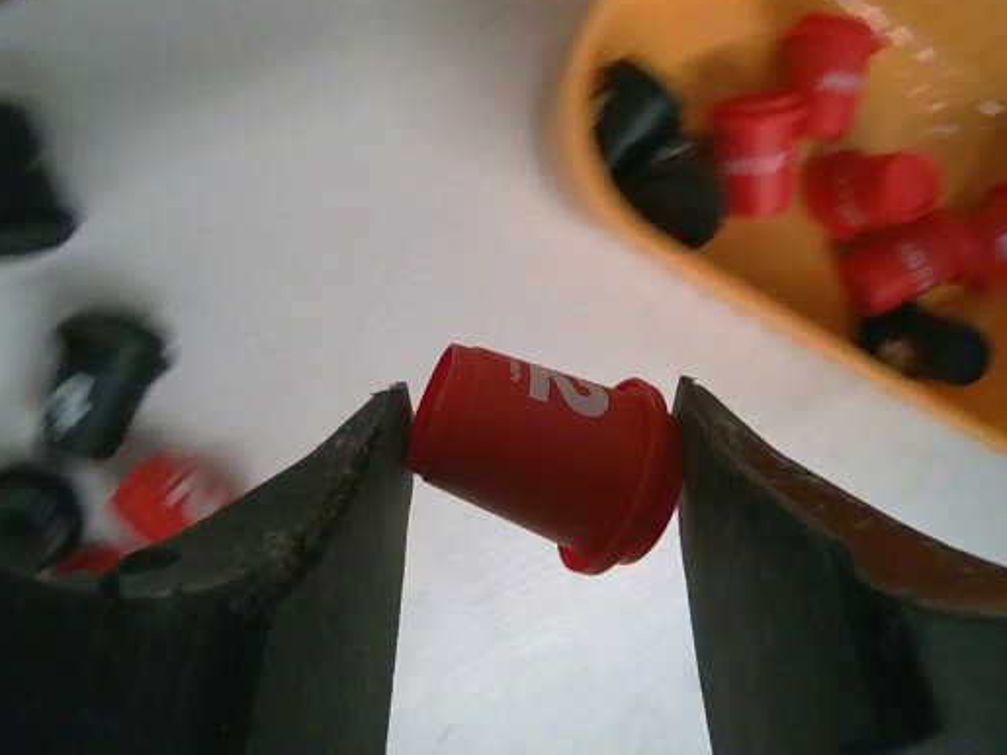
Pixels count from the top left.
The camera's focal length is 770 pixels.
how big is the loose capsules lengthwise
Tell me briefly.
Answer: Estimated 47 mm.
Which of these is closer to the viewer: the basket or the red capsule? Tell me briefly.
Answer: The red capsule, it seems.
